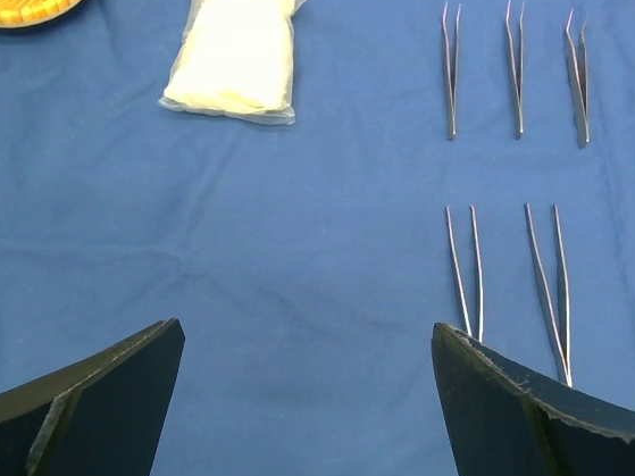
Question: How far must I translate sideways so my jaws align with the gauze pack?
1. 0.055 metres right
2. 0.055 metres left
Answer: 2

Question: Tool tip moves 0.5 metres along its heading. Still short of the gauze pack afterwards?
1. Yes
2. No
Answer: 2

